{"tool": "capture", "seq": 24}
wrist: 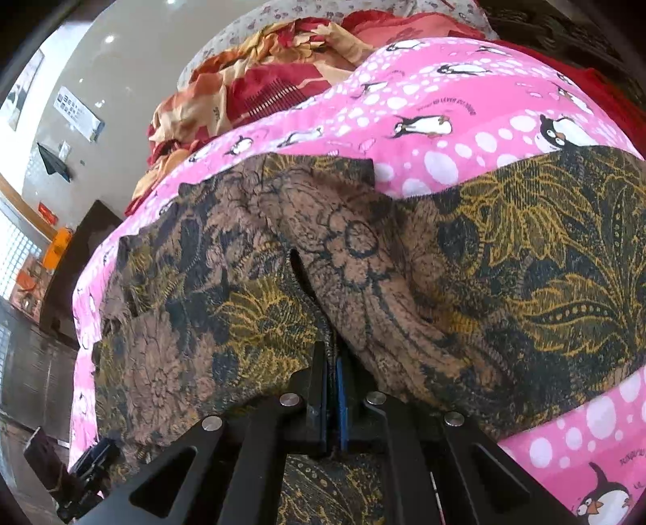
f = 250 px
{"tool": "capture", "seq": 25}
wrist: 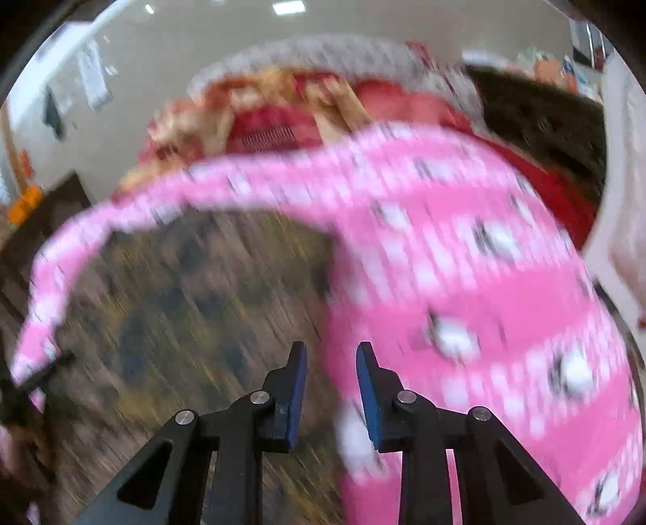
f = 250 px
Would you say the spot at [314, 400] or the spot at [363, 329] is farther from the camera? The spot at [363, 329] is farther.
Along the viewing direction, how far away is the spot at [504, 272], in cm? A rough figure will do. About 18 centimetres from the camera.
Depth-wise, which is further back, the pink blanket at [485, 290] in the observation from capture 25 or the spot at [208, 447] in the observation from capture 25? The pink blanket at [485, 290] in the observation from capture 25 lies farther out.
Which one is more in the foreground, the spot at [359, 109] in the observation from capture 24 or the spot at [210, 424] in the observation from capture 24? The spot at [210, 424] in the observation from capture 24, it seems.
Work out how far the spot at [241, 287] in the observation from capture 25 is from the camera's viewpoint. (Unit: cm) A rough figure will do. I'd estimate 21 centimetres.
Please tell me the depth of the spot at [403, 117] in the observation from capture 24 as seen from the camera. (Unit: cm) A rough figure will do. 17 centimetres.
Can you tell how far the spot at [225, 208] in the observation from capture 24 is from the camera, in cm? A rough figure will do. Depth: 19 centimetres.
